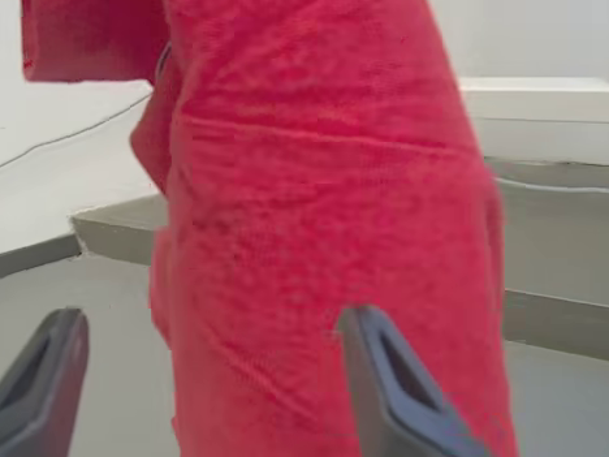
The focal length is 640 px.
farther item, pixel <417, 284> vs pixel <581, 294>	Pixel <581, 294>.
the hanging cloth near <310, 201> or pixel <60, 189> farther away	Pixel <60, 189>.
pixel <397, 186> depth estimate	14.1 cm.
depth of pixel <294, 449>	14.3 cm.
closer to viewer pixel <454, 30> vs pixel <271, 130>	Pixel <271, 130>.
